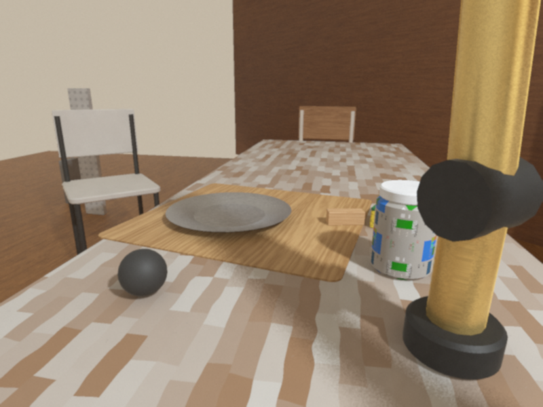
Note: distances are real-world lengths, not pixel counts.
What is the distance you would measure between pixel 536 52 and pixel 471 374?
8.602ft

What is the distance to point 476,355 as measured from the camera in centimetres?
30.0

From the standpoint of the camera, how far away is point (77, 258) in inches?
20.91

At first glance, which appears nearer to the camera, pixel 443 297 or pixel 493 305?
pixel 443 297

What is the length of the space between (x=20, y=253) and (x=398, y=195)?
2.44 meters

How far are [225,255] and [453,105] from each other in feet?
1.19

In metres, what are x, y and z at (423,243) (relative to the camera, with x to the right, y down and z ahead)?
(0.193, 0.050, 0.455)

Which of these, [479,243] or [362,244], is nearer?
[479,243]

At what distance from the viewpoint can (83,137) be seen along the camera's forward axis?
2012 mm

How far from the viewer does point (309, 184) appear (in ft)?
3.17

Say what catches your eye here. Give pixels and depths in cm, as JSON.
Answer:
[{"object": "jar", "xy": [401, 233], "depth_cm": 45.4}, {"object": "ball", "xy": [142, 272], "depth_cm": 40.6}, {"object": "plate", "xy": [228, 211], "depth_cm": 71.8}, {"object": "block", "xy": [345, 216], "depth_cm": 65.7}]

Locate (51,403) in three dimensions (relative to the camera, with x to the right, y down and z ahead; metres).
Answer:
(-0.175, 0.159, 0.284)

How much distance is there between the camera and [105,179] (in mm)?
2080

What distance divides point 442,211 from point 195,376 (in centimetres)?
25.3

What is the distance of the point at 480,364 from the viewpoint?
0.30m

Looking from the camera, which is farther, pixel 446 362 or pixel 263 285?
pixel 263 285

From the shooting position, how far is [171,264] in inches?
20.28

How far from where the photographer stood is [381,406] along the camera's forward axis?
285mm
